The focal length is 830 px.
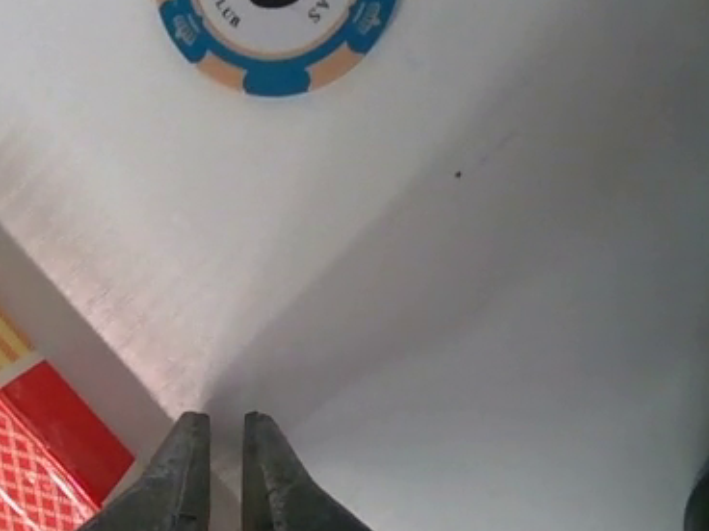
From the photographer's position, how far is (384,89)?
0.457 ft

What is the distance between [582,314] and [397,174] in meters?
0.038

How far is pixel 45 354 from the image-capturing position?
0.149 metres

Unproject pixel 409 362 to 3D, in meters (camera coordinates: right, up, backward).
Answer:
(0.009, -0.017, -0.146)

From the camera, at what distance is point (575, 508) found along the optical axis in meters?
0.149

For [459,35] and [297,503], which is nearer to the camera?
[297,503]

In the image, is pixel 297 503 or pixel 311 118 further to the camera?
pixel 311 118

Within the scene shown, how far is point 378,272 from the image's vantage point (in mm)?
144

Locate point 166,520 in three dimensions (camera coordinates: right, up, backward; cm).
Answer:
(-2.1, -2.9, -8.9)

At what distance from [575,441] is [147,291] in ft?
0.259

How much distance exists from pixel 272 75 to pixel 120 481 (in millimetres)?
75

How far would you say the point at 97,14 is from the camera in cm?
14.0

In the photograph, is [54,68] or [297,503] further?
[54,68]

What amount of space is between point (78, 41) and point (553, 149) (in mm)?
81

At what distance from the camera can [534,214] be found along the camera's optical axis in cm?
14.1

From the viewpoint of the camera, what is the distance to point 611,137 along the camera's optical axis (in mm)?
139

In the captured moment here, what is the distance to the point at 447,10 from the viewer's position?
0.450ft

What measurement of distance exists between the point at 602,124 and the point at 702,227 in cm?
2.3

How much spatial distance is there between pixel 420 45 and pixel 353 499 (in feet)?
0.260

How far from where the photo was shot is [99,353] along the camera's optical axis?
14.8cm

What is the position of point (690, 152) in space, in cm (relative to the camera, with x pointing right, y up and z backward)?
(5.1, 1.7, -13.9)
